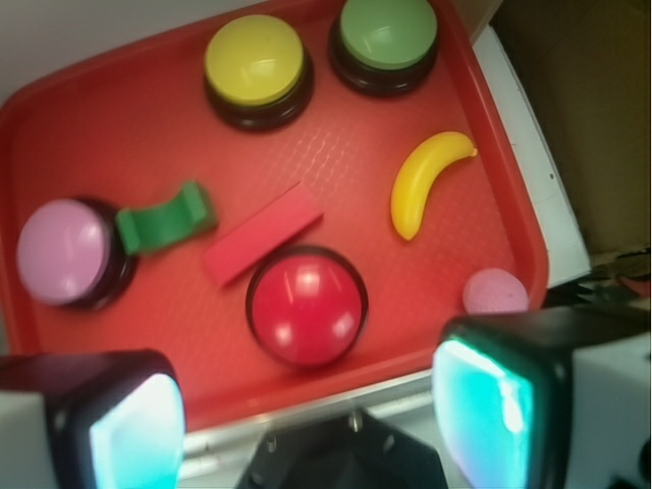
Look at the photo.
1. The red button further away than the spot at (566,215)?
No
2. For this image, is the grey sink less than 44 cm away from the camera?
Can't see any grey sink
3. Q: distance between the red tray located at (123,132) and the spot at (25,25)? Measure in centimeters.
~10.6 cm
4. What is the distance between the camera and the spot at (584,288)? Measure in centimeters.
~25.4 cm
5. Find a pink button. Give the pixel, then the depth in centimeters.
(67,253), 23.4 cm
